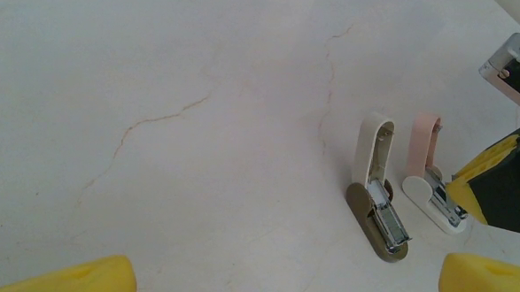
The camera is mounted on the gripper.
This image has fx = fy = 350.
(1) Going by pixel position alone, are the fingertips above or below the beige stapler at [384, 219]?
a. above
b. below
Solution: b.
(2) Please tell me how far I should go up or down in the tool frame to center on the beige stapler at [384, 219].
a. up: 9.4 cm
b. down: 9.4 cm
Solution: b.
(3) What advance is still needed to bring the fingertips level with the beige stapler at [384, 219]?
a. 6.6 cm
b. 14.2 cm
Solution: b.
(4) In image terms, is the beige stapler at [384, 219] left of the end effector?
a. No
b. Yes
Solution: a.
